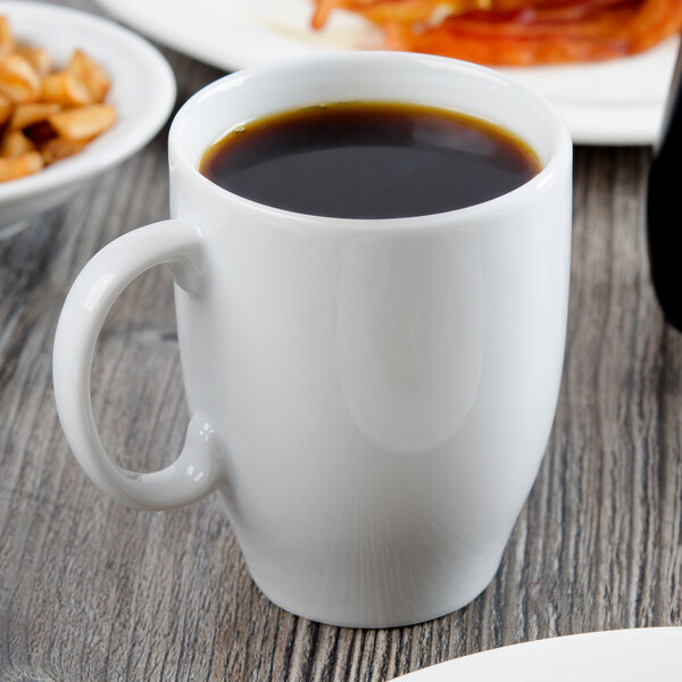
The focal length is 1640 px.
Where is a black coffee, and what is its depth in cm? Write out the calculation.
Location: (368, 161)
Edges: (202, 159), (539, 164)
Size in pixels = √((539 − 202)² + (164 − 159)²) = 337 px
Real size ≈ 7.5 cm
Depth = focal length × real size / size in pixels = 1640 × 7.5 / 337 = 36.5 cm
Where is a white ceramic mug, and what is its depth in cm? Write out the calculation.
Location: (349, 352)
Edges: (335, 621), (363, 52)
Size in pixels = √((363 − 335)² + (621 − 52)²) = 570 px
Real size ≈ 11.9 cm
Depth = focal length × real size / size in pixels = 1640 × 11.9 / 570 = 34.2 cm
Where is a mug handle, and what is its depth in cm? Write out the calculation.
Location: (80, 367)
Edges: (118, 238), (139, 508)
Size in pixels = √((139 − 118)² + (508 − 238)²) = 271 px
Real size ≈ 5.6 cm
Depth = focal length × real size / size in pixels = 1640 × 5.6 / 271 = 33.9 cm
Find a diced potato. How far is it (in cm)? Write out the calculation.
Location: (83, 122)
Edges: (52, 126), (115, 116)
Size in pixels = √((115 − 52)² + (126 − 116)²) = 64 px
Real size ≈ 2.0 cm
Depth = focal length × real size / size in pixels = 1640 × 2.0 / 64 = 51.2 cm
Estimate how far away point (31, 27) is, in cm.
57.8
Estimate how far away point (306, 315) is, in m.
0.33
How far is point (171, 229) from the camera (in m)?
0.34
